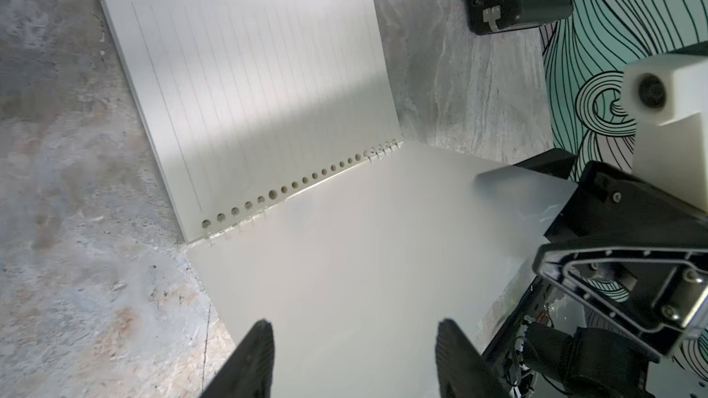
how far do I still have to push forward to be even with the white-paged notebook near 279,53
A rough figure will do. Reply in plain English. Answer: Along the gripper's pointing direction, the white-paged notebook near 279,53 lies ahead of the fingertips by 0.18m.
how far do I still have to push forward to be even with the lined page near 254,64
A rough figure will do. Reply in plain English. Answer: Along the gripper's pointing direction, the lined page near 254,64 lies ahead of the fingertips by 0.17m.
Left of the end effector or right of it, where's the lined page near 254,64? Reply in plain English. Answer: Horizontally, the lined page near 254,64 is offset from the gripper to the left.
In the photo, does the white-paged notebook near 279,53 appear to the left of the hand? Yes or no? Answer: yes
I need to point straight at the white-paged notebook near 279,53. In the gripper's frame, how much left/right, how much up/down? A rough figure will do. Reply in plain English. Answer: To line the gripper up with the white-paged notebook near 279,53 in its own frame, it should move 0.06m to the left and 0.05m up.
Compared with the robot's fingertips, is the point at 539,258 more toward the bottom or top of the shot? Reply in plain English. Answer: The point at 539,258 is closer to the top edge than the robot's fingertips.
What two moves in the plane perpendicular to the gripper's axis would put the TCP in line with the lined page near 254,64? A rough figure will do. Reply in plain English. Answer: To center the lined page near 254,64 on the tool axis, the gripper moves 0.07m to the left and 0.04m up.
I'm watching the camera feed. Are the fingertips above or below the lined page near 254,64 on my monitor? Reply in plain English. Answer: The fingertips appear below the lined page near 254,64 in the photo.
